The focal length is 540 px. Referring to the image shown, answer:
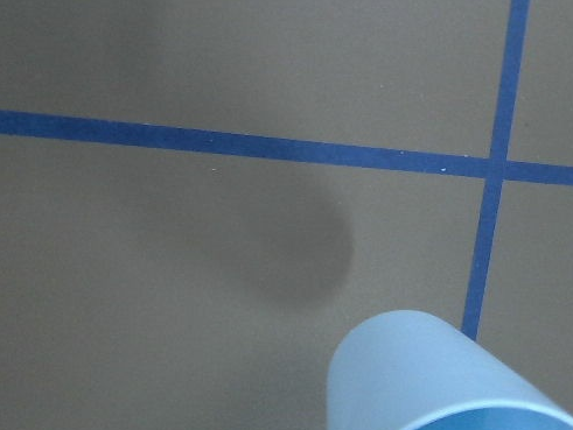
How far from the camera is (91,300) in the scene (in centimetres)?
24.8

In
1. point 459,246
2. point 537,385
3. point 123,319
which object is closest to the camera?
point 123,319

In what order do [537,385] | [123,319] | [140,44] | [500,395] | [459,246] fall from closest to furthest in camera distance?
[500,395] → [140,44] → [123,319] → [459,246] → [537,385]

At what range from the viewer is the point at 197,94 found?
239 mm

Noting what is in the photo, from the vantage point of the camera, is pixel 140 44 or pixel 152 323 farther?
pixel 152 323

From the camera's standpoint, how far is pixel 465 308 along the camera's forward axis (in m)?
0.283

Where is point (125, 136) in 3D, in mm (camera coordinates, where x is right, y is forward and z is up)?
(-70, 237, 34)

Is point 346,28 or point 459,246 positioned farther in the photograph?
point 459,246

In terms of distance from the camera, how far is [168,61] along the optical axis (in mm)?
234

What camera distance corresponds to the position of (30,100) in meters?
0.228

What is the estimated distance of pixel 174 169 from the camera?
0.243m

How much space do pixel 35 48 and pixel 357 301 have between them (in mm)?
185

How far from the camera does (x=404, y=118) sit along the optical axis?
0.258 m

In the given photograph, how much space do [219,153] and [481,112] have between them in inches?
5.10

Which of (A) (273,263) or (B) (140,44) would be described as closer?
(B) (140,44)

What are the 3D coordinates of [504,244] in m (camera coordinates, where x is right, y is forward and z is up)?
(0.114, 0.280, -0.015)

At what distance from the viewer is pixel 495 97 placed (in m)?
0.264

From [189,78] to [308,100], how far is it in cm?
5.4

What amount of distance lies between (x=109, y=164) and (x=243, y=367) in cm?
11.6

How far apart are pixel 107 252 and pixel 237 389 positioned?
3.64 inches

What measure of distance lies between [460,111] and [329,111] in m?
0.066

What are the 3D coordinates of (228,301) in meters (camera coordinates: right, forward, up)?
(-0.028, 0.259, -0.041)

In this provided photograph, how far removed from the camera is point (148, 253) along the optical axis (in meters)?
0.248
